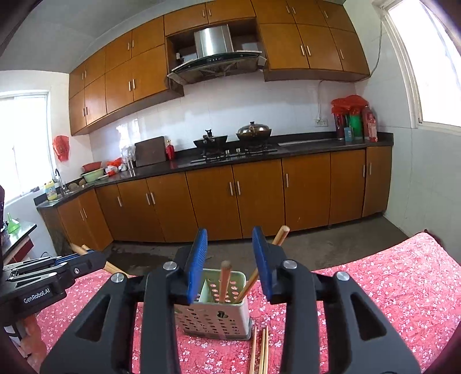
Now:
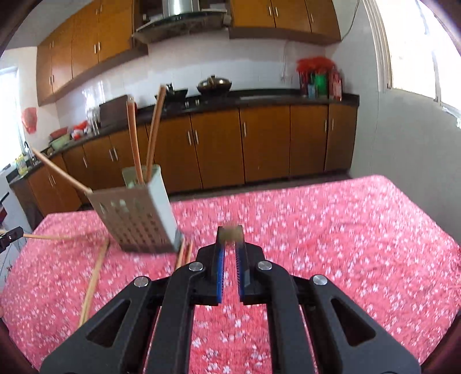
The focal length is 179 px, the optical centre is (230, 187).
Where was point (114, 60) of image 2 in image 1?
[149, 100]
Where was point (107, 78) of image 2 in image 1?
[142, 116]
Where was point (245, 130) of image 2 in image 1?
[287, 180]
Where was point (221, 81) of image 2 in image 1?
[261, 128]
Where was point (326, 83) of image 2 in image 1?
[361, 124]
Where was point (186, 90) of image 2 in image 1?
[225, 136]
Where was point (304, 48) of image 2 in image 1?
[337, 87]
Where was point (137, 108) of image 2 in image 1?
[174, 151]
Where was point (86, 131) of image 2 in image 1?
[120, 168]
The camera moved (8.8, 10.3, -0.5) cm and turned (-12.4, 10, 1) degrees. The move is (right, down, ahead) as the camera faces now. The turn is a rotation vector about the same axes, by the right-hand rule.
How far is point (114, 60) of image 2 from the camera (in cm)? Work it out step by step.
In image 1: (149, 100)
Lens distortion: too large to triangulate
Depth by eye ≈ 117.9 cm
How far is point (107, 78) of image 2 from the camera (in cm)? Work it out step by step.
In image 1: (142, 116)
Lens distortion: too large to triangulate
Depth by eye ≈ 144.4 cm
